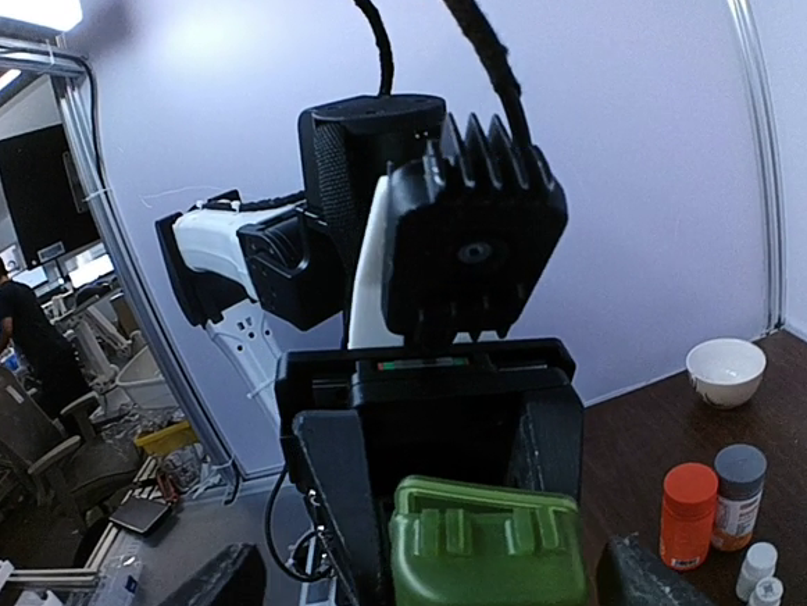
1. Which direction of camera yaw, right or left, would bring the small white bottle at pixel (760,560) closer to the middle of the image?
right
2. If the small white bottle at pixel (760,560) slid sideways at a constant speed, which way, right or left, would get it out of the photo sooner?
right
